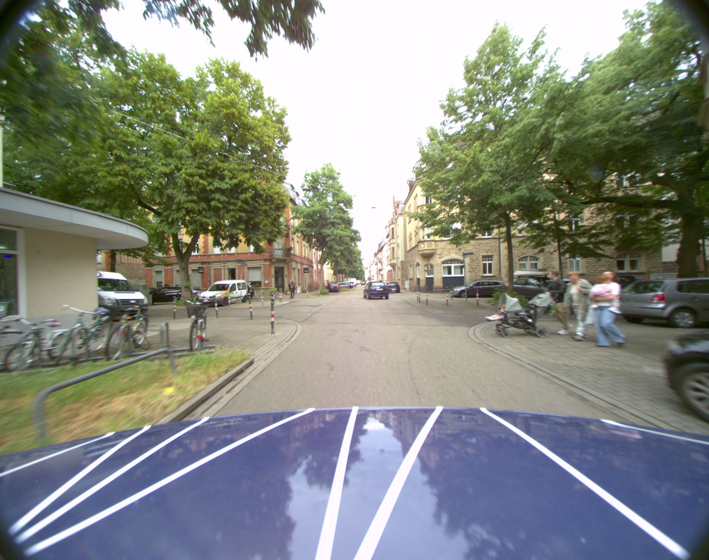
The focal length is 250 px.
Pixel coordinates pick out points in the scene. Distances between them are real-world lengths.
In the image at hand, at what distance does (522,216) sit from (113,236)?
1811 centimetres

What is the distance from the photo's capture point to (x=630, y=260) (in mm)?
22360

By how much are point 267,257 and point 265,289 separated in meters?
3.74

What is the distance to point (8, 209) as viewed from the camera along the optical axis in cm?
506

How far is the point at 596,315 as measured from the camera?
201 inches

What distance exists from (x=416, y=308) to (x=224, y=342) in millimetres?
9988

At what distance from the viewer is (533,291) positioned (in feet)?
45.9

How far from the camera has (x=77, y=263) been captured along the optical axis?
7556 mm

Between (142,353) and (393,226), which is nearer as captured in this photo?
(142,353)

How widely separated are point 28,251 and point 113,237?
1727mm

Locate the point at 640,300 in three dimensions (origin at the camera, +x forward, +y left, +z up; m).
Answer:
(7.50, -8.56, -0.52)

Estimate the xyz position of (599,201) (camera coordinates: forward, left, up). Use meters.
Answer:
(13.15, -12.88, 4.31)

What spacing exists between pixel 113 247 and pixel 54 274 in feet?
7.29

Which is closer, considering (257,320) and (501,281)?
(257,320)

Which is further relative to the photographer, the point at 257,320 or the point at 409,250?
the point at 409,250

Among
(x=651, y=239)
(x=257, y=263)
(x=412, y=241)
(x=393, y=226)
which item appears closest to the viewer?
(x=651, y=239)

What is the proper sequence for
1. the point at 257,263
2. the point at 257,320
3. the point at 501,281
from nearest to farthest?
the point at 257,320, the point at 501,281, the point at 257,263

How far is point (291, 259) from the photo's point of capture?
30218 millimetres

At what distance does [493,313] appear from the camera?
461 inches

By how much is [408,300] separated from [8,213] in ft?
63.9

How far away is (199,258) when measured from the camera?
30093 mm

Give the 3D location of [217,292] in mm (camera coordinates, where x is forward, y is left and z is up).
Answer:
(16670, 9273, -657)

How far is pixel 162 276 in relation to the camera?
31.5m
